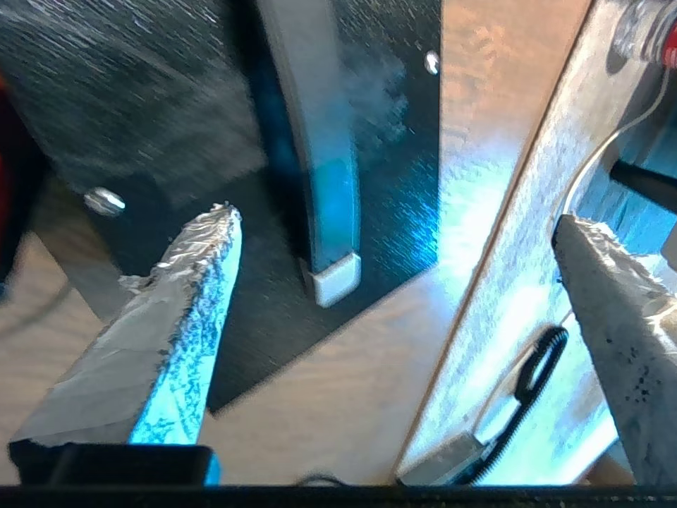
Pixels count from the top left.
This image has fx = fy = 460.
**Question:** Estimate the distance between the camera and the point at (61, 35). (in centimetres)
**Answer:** 13.1

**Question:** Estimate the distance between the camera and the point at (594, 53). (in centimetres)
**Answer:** 55.0

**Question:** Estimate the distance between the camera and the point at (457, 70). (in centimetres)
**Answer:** 43.3

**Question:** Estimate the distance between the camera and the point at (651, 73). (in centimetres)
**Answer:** 62.9

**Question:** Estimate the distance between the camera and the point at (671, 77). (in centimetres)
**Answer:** 65.8

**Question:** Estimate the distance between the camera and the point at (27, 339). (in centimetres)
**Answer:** 30.5

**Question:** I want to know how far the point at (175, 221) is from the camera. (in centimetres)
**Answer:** 17.6

